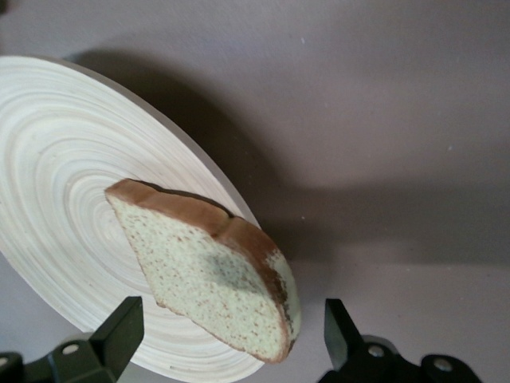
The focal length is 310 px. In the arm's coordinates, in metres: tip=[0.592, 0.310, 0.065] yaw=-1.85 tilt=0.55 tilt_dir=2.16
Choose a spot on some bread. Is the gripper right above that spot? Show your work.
Bread: pixel (216, 272)
Spot straight below the gripper: (241, 296)
Error right in the image ≈ -0.016 m
Error up in the image ≈ 0.010 m
Image right, in the arm's axes = (cos(yaw), sin(yaw)) = (cos(-1.85), sin(-1.85)) = (-0.276, -0.961)
Image up, in the arm's axes = (-sin(yaw), cos(yaw)) = (0.961, -0.276)
Move = error right * image right + error up * image up = -0.016 * (-0.276, -0.961) + 0.010 * (0.961, -0.276) = (0.014, 0.013) m
Goal = tip + move = (0.592, 0.310) + (0.014, 0.013) = (0.606, 0.323) m
Distance to move = sqrt(0.014^2 + 0.013^2) = 0.019 m
Lined up (within 0.02 m)? 0.019 < 0.02, so yes
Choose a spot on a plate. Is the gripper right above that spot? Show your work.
Plate: pixel (64, 200)
Spot straight below the gripper: (241, 296)
Error right in the image ≈ -0.185 m
Error up in the image ≈ -0.004 m
Image right, in the arm's axes = (cos(yaw), sin(yaw)) = (cos(-1.85), sin(-1.85)) = (-0.276, -0.961)
Image up, in the arm's axes = (-sin(yaw), cos(yaw)) = (0.961, -0.276)
Move = error right * image right + error up * image up = -0.185 * (-0.276, -0.961) + (-0.004) * (0.961, -0.276) = (0.047, 0.179) m
Goal = tip + move = (0.592, 0.310) + (0.047, 0.179) = (0.639, 0.489) m
Distance to move = sqrt(0.047^2 + 0.179^2) = 0.185 m
Lined up (within 0.02 m)? 0.185 >= 0.02, so no
